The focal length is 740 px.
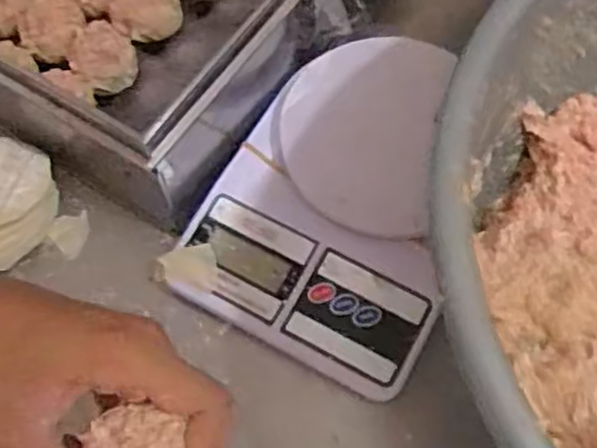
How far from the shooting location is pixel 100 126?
39.0 cm

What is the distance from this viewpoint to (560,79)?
408 millimetres

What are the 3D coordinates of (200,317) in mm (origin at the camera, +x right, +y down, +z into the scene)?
(-57, 54, 429)

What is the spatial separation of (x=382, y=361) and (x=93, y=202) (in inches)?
8.26

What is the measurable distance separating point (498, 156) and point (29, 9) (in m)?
0.31

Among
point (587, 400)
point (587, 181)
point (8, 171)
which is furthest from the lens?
point (8, 171)

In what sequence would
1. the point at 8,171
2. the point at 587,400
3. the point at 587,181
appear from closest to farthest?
the point at 587,400
the point at 587,181
the point at 8,171

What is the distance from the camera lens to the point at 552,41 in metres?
0.37

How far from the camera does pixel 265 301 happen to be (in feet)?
1.37

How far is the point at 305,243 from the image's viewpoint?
42.5cm

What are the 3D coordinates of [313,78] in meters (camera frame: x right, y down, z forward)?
(0.009, -0.092, 0.463)

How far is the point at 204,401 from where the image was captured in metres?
0.30

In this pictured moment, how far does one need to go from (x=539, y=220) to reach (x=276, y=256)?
5.80 inches

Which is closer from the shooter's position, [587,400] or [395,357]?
[587,400]

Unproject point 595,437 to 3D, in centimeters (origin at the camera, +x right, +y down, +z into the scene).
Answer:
(13.6, 9.8, 33.2)

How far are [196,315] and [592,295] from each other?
21.8cm

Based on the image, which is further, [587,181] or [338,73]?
[338,73]

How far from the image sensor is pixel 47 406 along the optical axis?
301mm

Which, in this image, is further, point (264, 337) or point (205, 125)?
point (205, 125)

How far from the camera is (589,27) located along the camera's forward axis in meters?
0.39

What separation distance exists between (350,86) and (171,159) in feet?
0.40

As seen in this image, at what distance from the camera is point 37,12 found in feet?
1.59

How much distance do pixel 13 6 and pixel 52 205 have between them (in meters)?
0.14
